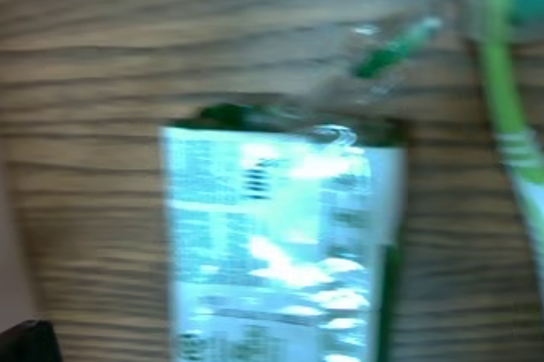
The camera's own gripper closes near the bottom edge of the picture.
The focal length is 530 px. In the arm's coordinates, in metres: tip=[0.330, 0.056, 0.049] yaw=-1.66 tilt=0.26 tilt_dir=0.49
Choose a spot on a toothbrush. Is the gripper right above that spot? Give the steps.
Toothbrush: at (539, 186)
Spot straight below the gripper: (319, 281)
Error right in the picture: about 0.052 m
Error up in the picture: about 0.021 m
Picture right, in the arm's axes = (cos(yaw), sin(yaw)) = (cos(-1.66), sin(-1.66)) = (-0.089, -0.996)
Picture up, in the arm's axes = (-sin(yaw), cos(yaw)) = (0.996, -0.089)
Move = error right * picture right + error up * picture up = 0.052 * (-0.089, -0.996) + 0.021 * (0.996, -0.089) = (0.016, -0.054) m
New position = tip + move = (0.330, 0.056) + (0.016, -0.054) = (0.346, 0.002) m
Length of the move = sqrt(0.016^2 + (-0.054)^2) = 0.056 m
Lined up (within 0.02 m)? 0.056 >= 0.02, so no
